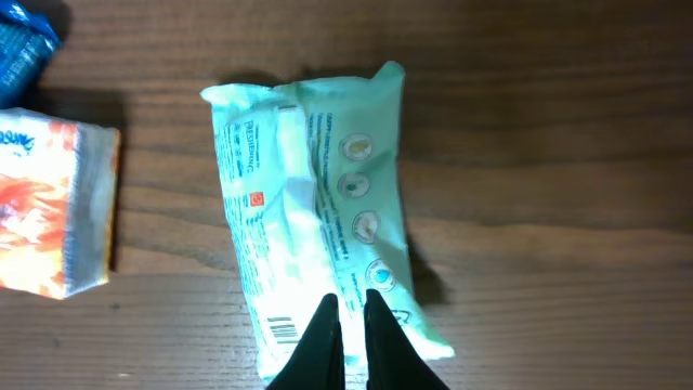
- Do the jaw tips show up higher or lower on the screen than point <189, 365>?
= higher
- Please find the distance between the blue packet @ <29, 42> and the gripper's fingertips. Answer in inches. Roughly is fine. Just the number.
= 7
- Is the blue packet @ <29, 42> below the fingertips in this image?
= no
